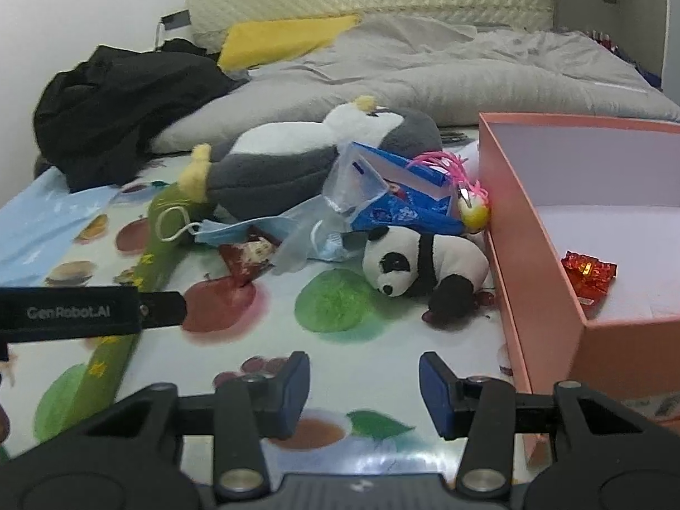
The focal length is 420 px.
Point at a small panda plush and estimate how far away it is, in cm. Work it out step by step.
Position in the image: (408, 263)
Edges: (362, 260), (480, 287)
Span in pixels = sqrt((480 - 362)^2 + (287 - 260)^2) = 121 px
Actual span: about 10.3 cm
Distance = focal length * actual span / span in pixels = 420 * 10.3 / 121 = 35.8 cm
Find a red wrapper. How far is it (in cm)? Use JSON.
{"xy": [591, 275], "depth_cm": 33.8}
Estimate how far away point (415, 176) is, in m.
0.395
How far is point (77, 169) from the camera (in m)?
0.689
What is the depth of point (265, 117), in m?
0.709
